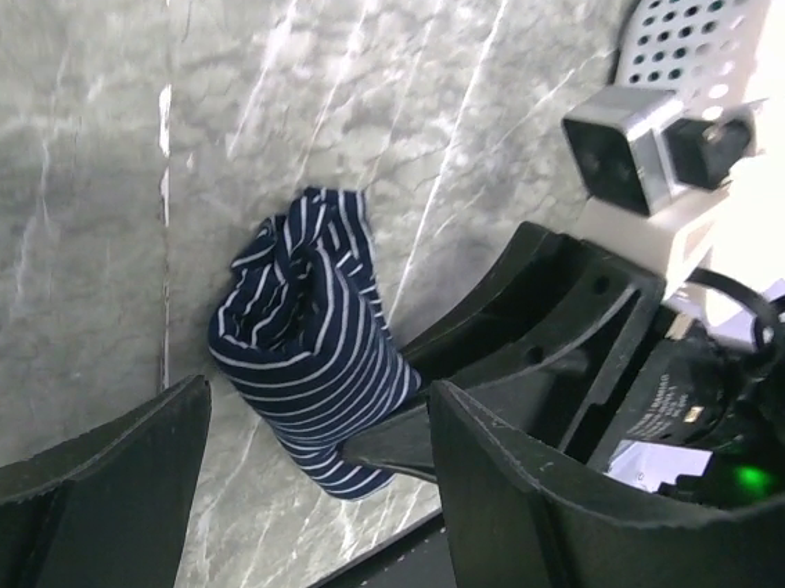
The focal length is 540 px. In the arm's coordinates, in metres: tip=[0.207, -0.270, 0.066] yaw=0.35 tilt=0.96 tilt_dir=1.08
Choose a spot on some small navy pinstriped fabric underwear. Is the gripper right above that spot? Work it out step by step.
Small navy pinstriped fabric underwear: at (301, 336)
Where the gripper would land: (251, 361)
Offset right in the image ≈ 0.017 m
Offset up in the image ≈ 0.006 m
Image right, in the arm's axes = (cos(yaw), sin(yaw)) = (cos(0.35), sin(0.35)) = (0.939, 0.343)
Image up, in the arm's axes = (-sin(yaw), cos(yaw)) = (-0.343, 0.939)
Move = offset right × image right + offset up × image up = 0.017 × (0.939, 0.343) + 0.006 × (-0.343, 0.939) = (0.014, 0.011) m
Target = tip + move = (0.207, -0.270) + (0.014, 0.011) = (0.221, -0.259) m
Distance to move = √(0.014² + 0.011²) = 0.018 m
Lined up (within 0.02 m)? 0.018 < 0.02, so yes
